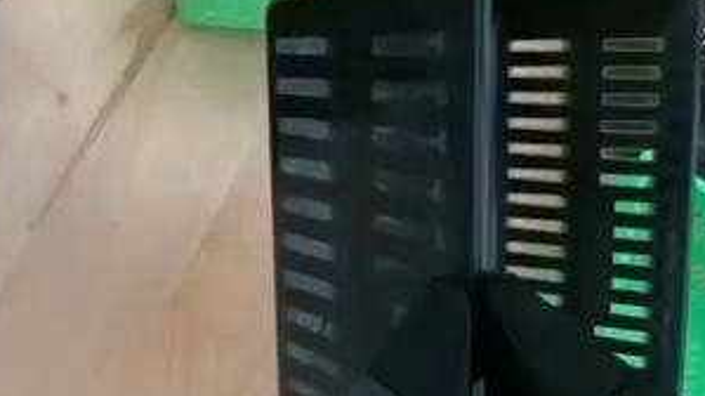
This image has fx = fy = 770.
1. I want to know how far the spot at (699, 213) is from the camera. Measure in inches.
~12.2 in
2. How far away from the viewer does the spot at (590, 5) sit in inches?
~5.8 in
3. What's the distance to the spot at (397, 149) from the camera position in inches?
~4.7 in
